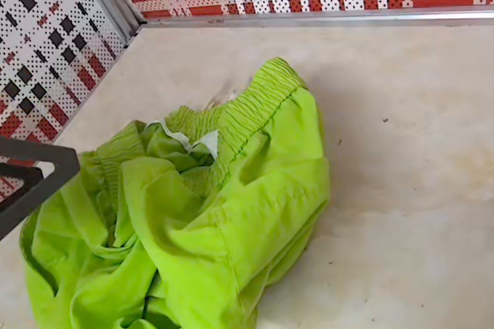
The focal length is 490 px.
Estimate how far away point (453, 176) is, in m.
0.413
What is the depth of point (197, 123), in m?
0.539
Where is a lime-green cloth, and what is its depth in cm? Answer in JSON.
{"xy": [157, 245], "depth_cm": 34.7}
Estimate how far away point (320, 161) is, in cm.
37.9
